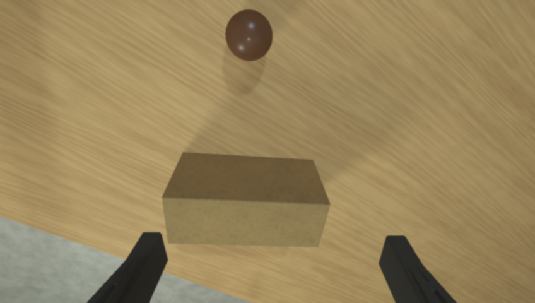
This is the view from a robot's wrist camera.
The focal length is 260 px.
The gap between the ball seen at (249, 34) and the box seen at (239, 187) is 118 millimetres.
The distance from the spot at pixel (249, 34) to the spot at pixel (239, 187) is 144 millimetres.
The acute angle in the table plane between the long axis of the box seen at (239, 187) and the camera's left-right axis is 6°.
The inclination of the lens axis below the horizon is 60°.
